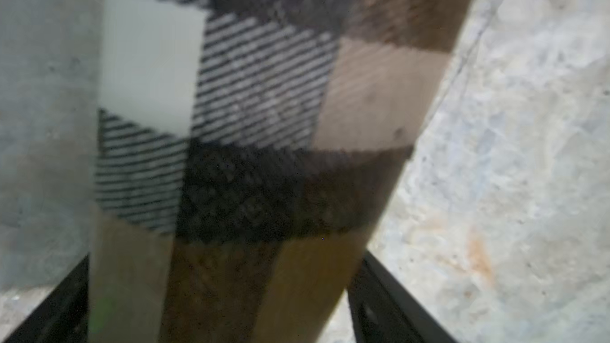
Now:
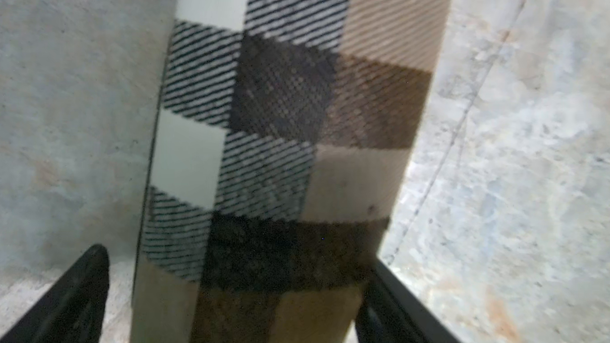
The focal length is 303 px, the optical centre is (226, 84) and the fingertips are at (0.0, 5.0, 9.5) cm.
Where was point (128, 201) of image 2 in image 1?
[72, 138]
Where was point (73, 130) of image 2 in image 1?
out of view
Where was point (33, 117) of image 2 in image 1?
out of view
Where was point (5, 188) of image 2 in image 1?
out of view
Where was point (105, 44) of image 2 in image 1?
out of view
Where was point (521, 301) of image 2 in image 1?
[501, 238]
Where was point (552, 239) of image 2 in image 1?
[543, 176]
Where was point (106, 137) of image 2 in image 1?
[36, 54]
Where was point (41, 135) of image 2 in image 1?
out of view
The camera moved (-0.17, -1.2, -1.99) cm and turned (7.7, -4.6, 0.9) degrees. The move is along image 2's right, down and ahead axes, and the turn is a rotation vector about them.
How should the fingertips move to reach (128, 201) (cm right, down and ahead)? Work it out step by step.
Same point in image 1: (72, 138)
Lens distortion: small
Corrected for the turn = (72, 138) rotated by (-7.7, 4.6, -0.9) degrees = (98, 181)
Shift in x = 98 - 128 = -30 px
Pixels from centre = 98 - 226 = -128 px
Depth = (focal length * move right - pixels from centre * move ahead) / shift = (303 * (-0.17) - (-128) * (-1.99)) / (-30) = (-51.51 - 254.72) / (-30) = -306.23 / (-30) = 10.2 cm
Right of the camera: about -3.3 cm
Down from the camera: about 3.7 cm
From the fingertips = (right, down, depth) - fingertips = (-3.3, 3.7, 10.2) - (0.0, 5.0, 9.5) = (-3.3, -1.3, 0.7) cm
Would the fingertips close on that exact spot? maybe
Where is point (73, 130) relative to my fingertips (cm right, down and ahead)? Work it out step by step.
Same point in image 1: out of view, so can't triangulate
Depth by eye: about 9.7 cm
Right of the camera = (x - centre x) * depth / focal length = (73 - 226) * 9.7 / 303 = -4.9 cm
Down from the camera = (y - centre y) * depth / focal length = (130 - 84) * 9.7 / 303 = 1.5 cm
From the fingertips = (right, down, depth) - fingertips = (-4.9, 1.5, 9.7) - (0.0, 5.0, 9.5) = (-4.9, -3.5, 0.2) cm
Would the fingertips close on that exact spot? no
